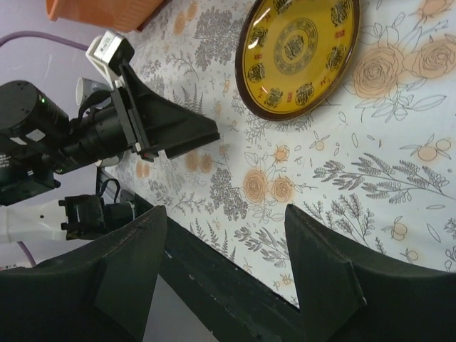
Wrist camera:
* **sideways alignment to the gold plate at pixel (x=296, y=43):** 0.07 metres right.
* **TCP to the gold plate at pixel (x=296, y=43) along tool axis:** 0.20 metres.
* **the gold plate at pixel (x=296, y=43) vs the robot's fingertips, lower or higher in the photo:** Higher.
